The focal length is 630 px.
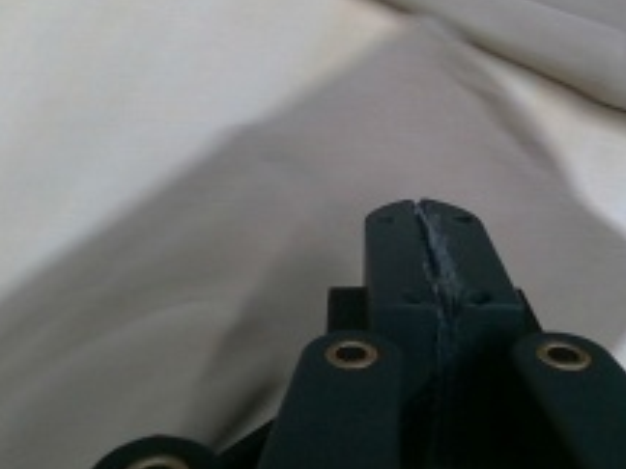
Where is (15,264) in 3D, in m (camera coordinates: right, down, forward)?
(-0.060, 0.006, 0.131)

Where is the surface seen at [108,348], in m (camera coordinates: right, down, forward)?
(-0.040, 0.022, 0.127)

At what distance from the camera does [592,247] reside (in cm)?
14.4

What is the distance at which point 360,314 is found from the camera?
8.7 cm

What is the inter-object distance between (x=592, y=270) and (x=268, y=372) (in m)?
0.078

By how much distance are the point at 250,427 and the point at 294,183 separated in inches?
2.09

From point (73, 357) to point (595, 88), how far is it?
137 millimetres

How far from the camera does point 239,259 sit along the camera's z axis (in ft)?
0.445

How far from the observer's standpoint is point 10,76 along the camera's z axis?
146 millimetres

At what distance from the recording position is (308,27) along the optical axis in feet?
0.521

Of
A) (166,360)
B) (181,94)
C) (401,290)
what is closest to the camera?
(401,290)

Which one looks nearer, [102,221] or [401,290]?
[401,290]

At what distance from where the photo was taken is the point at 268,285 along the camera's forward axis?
134 mm

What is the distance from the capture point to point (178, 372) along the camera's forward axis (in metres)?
0.126

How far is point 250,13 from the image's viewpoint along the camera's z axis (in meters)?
0.159

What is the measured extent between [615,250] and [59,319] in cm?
12.4

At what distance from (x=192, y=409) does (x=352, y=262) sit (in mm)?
44

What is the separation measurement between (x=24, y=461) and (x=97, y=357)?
2.1 cm

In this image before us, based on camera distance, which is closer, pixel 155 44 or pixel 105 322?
pixel 105 322

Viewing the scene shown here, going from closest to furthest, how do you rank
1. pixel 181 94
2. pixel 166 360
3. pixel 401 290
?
1. pixel 401 290
2. pixel 166 360
3. pixel 181 94

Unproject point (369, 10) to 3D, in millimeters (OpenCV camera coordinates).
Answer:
(15, -59, 162)

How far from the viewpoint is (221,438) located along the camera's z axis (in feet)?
0.402

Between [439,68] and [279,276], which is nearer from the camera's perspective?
[279,276]
